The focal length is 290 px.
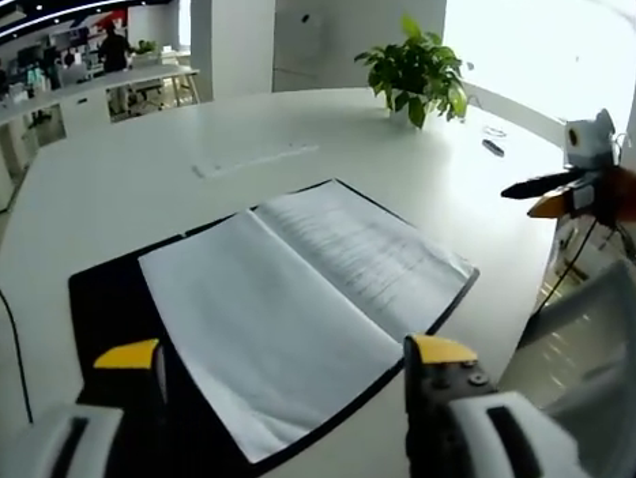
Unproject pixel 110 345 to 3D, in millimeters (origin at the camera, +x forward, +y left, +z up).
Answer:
(229, 211, -119)

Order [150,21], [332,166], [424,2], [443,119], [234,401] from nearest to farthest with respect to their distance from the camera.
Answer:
[234,401] < [332,166] < [443,119] < [424,2] < [150,21]

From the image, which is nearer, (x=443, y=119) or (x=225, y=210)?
(x=225, y=210)

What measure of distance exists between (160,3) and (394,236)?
24.546 ft

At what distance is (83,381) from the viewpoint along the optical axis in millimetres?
188

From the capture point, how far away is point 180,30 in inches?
190.87

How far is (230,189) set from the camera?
48.1 cm

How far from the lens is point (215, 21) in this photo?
1969 millimetres

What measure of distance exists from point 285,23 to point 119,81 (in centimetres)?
217.4

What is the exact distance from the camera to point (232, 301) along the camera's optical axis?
0.301 m

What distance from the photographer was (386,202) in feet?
1.637

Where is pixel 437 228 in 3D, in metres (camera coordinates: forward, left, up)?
(0.454, -0.202, 0.015)

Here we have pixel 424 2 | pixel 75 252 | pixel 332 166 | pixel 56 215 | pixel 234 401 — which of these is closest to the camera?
pixel 234 401

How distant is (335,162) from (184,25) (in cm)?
685.8

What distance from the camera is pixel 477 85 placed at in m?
1.863

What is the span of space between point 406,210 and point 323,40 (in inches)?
121.96

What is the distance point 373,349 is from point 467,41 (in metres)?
2.616

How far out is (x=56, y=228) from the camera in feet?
1.119

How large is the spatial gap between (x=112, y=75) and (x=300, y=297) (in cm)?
326.2

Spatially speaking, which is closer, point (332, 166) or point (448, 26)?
point (332, 166)

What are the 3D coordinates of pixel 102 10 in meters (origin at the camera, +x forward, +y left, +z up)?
(3.338, 4.546, 4.943)

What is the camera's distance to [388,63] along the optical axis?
79.1cm

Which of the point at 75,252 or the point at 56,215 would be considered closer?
the point at 75,252
